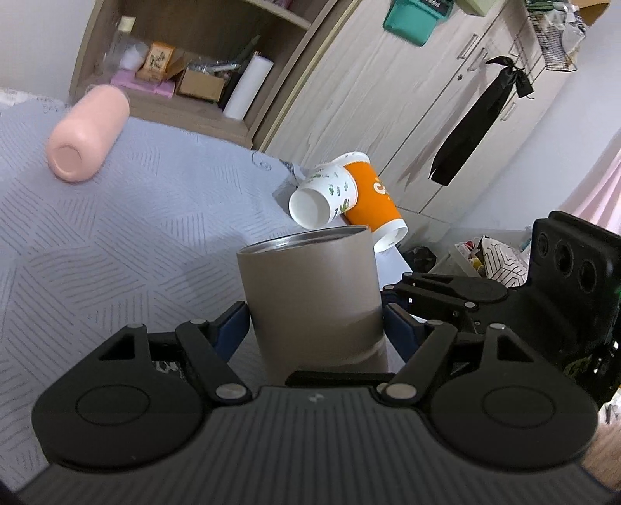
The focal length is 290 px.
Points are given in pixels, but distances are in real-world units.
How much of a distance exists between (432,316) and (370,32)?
616 millimetres

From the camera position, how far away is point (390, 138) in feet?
2.548

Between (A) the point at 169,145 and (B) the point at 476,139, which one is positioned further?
(B) the point at 476,139

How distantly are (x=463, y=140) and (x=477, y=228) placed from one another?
71.1 cm

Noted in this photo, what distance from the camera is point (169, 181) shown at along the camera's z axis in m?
0.262

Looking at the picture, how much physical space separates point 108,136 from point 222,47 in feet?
2.326

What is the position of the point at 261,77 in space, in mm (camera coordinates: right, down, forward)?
(-131, -402, 636)

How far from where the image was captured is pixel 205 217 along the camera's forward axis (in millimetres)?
257

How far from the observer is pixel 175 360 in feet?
0.280

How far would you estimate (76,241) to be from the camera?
15.6 cm

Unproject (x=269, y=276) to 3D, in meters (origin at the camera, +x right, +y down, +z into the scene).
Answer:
(-0.018, 0.015, 0.118)

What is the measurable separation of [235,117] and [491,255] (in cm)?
75.1

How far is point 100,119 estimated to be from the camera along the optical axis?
0.179m

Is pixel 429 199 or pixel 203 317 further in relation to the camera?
pixel 429 199

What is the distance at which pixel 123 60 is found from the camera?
1.720 feet

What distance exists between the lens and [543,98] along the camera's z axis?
2.829ft

